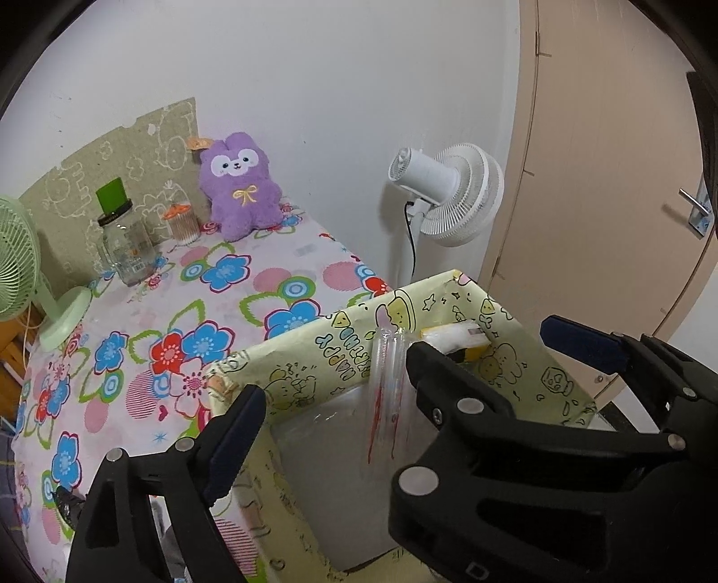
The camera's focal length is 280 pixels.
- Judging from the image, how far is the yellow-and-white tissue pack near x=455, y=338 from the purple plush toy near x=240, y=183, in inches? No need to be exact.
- Around 17 inches, point to point.
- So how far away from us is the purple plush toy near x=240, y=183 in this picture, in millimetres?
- Roughly 408 millimetres from the viewpoint.
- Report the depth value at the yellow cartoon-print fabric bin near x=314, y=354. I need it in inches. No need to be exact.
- It's about 7 inches away.
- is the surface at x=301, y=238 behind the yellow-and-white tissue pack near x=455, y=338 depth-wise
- yes
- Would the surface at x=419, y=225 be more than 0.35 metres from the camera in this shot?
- yes
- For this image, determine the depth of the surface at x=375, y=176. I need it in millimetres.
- 694 millimetres from the camera.
